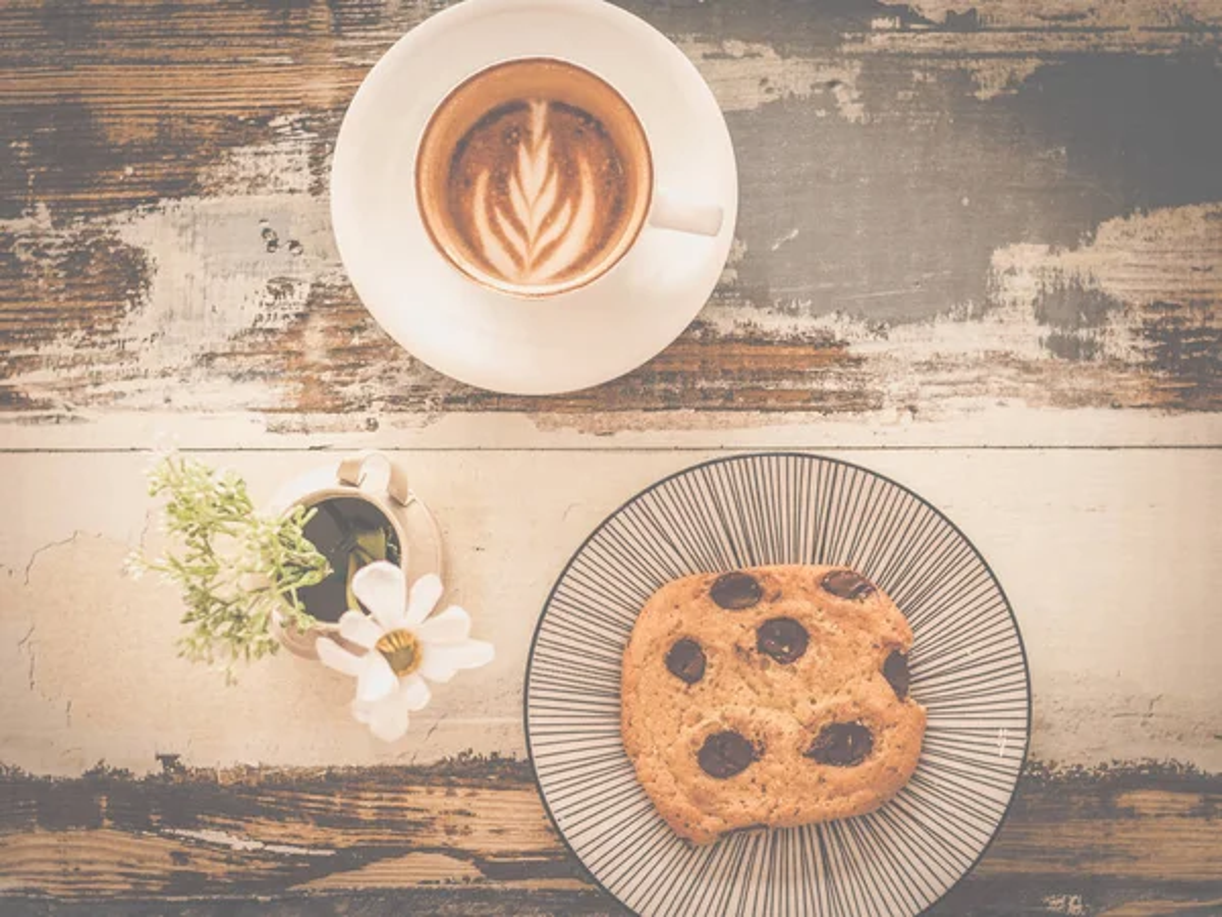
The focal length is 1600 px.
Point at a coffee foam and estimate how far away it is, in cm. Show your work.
Location: (534, 178)
Edges: (430, 233), (636, 121)
Size in the image = √((636 - 430)² + (233 - 121)²) = 234 px
Actual size ≈ 7.7 cm
Depth = focal length · actual size / size in the image = 1600 · 7.7 / 234 = 52.6 cm
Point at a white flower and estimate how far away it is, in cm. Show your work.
Location: (400, 646)
Edges: (377, 736), (420, 577)
Size in the image = √((420 - 377)² + (736 - 577)²) = 165 px
Actual size ≈ 5.1 cm
Depth = focal length · actual size / size in the image = 1600 · 5.1 / 165 = 49.5 cm
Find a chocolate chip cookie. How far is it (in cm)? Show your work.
Location: (768, 699)
Edges: (622, 720), (907, 679)
Size in the image = √((907 - 622)² + (720 - 679)²) = 288 px
Actual size ≈ 10.1 cm
Depth = focal length · actual size / size in the image = 1600 · 10.1 / 288 = 56.1 cm
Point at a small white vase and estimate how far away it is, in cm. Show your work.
Location: (381, 500)
Edges: (298, 655), (394, 463)
Size in the image = √((394 - 298)² + (655 - 463)²) = 215 px
Actual size ≈ 7.5 cm
Depth = focal length · actual size / size in the image = 1600 · 7.5 / 215 = 55.8 cm
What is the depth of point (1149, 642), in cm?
59.9
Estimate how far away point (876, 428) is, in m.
0.596
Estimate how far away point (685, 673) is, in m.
0.561
